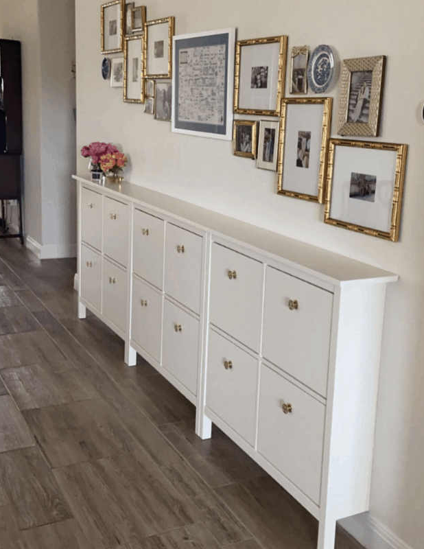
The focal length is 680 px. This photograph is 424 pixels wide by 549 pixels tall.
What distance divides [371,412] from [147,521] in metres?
0.86

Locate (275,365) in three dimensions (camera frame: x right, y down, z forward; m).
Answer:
(0.22, 0.31, 2.34)

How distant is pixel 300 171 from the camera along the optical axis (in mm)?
2553

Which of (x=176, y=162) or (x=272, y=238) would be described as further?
(x=176, y=162)

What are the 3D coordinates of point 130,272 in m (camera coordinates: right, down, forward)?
(-0.43, -0.01, 3.62)

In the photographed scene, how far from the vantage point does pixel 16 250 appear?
647cm

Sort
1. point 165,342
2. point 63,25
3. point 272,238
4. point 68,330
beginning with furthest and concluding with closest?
point 63,25 > point 68,330 > point 165,342 > point 272,238

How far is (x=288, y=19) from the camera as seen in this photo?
258 centimetres

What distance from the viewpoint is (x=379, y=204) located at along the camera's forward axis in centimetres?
217

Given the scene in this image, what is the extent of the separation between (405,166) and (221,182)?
124 cm

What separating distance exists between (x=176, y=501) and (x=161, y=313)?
1.04 metres

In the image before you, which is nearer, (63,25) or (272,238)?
(272,238)

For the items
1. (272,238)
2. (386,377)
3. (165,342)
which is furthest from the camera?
(165,342)

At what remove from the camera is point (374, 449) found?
223 cm

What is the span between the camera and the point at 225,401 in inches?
107

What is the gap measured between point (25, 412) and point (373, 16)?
2228mm

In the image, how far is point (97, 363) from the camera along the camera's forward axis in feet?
12.3

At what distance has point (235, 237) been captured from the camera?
258cm

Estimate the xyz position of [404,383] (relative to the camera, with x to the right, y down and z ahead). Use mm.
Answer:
(598, 340, 2109)

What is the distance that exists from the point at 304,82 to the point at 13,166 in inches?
182

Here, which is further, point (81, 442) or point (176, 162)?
point (176, 162)

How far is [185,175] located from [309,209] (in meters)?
1.11

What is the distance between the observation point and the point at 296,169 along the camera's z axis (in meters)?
2.58
